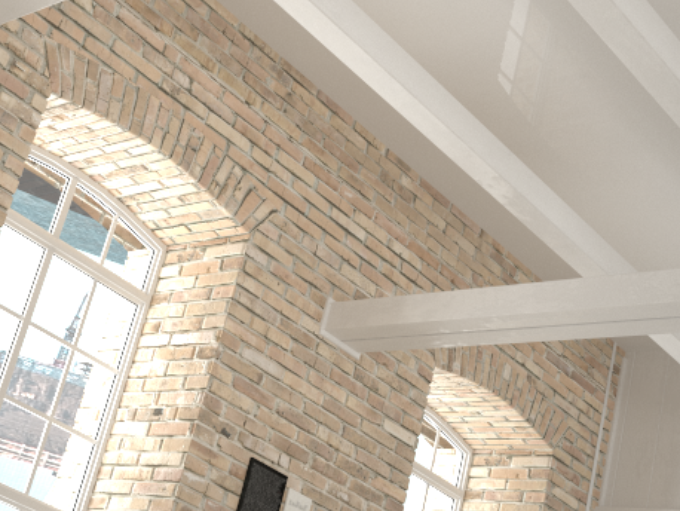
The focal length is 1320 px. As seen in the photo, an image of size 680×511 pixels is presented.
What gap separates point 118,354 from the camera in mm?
7170

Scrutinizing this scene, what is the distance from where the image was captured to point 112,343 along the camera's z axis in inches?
281

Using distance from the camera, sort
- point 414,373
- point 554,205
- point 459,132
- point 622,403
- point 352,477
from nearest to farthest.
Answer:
point 459,132, point 554,205, point 352,477, point 414,373, point 622,403

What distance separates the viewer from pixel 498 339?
6.97 m

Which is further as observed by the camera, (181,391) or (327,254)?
(327,254)

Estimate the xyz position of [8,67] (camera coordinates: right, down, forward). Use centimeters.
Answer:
(-151, -86, 595)

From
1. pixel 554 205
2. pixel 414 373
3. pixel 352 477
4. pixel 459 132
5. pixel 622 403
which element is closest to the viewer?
pixel 459 132

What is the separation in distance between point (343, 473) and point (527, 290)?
62.9 inches

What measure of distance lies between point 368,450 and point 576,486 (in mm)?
2300

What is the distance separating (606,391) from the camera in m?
9.75

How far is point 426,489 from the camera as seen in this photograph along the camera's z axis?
30.1ft

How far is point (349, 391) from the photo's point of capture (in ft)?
24.8

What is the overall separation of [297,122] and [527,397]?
8.92 ft

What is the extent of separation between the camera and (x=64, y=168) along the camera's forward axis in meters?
6.97

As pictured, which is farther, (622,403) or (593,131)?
(622,403)

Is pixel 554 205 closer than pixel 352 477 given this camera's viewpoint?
Yes

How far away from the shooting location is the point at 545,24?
6625mm

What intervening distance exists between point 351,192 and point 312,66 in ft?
2.60

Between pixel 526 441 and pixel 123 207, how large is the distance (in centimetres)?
350

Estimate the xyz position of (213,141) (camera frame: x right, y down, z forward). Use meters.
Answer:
(-0.67, -0.59, 6.92)

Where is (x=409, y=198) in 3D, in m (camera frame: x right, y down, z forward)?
(0.41, -0.35, 8.18)

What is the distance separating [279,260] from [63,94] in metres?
1.64

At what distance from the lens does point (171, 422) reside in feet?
22.1
